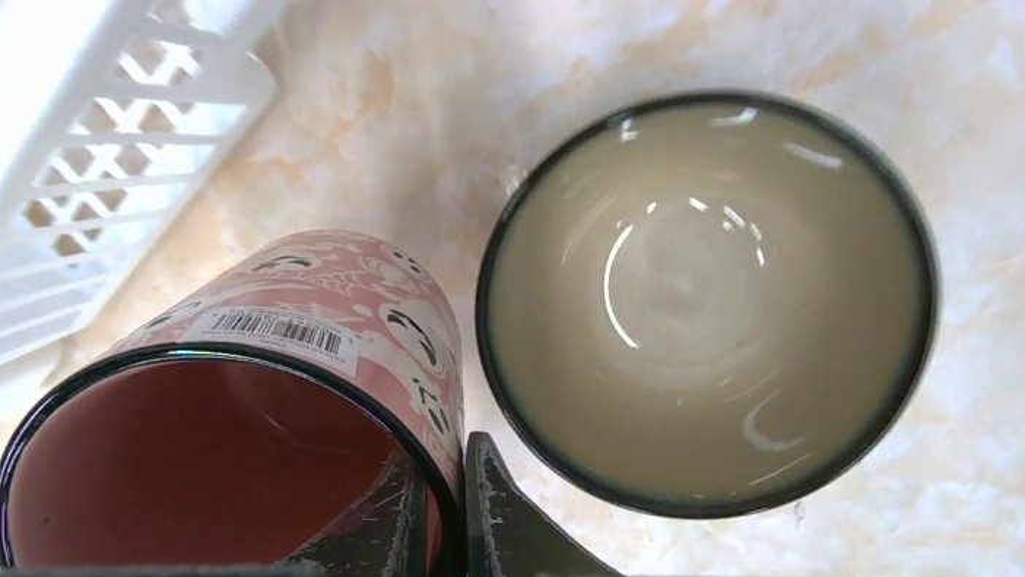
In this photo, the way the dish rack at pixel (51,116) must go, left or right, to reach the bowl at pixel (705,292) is right.
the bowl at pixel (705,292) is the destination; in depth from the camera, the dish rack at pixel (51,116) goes farther
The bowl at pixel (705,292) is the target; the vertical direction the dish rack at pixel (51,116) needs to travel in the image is down.
